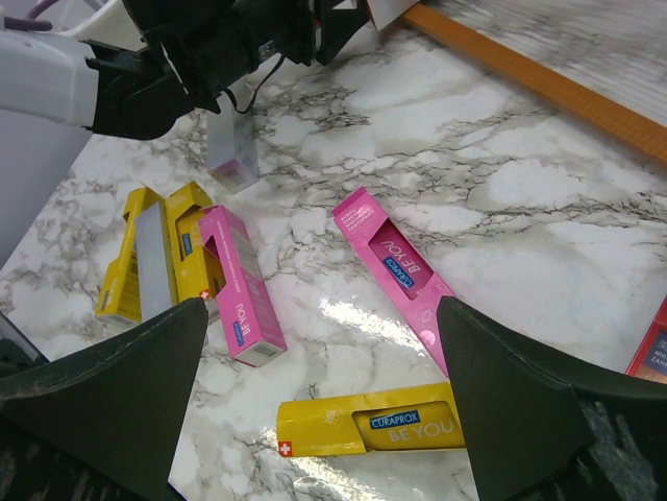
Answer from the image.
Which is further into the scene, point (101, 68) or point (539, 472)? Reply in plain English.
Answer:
Point (101, 68) is the more distant one.
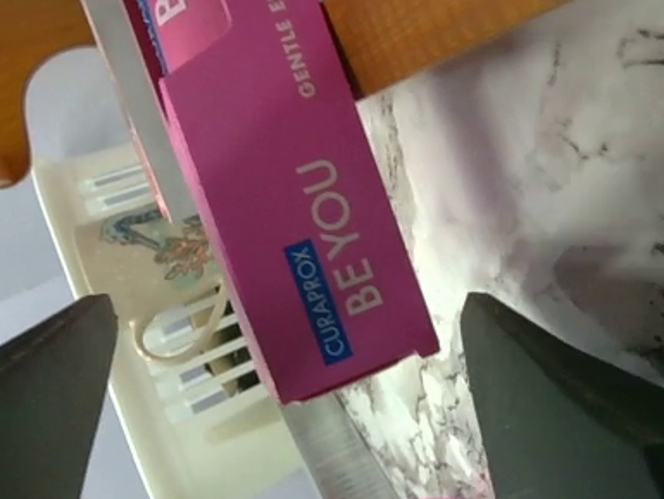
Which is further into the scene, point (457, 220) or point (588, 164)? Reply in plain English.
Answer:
Point (457, 220) is the more distant one.
